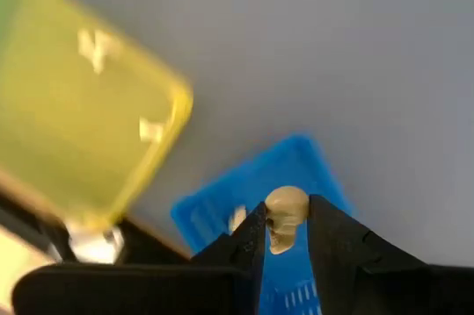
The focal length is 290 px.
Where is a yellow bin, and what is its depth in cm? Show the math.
Location: (97, 113)
Opposite edges: (0, 188), (100, 19)
Size in pixels = sqrt((100 - 0)**2 + (188 - 19)**2) = 196 px
Physical size ~ 15.7 cm
Distance = focal length * physical size / size in pixels = 290 * 15.7 / 196 = 23.2 cm
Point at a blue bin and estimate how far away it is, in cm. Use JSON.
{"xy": [255, 188], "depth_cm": 24.7}
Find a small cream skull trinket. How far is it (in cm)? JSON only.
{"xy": [285, 218], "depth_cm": 10.1}
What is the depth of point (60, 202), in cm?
22.7
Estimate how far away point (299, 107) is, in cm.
23.4
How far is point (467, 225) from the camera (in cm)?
24.5
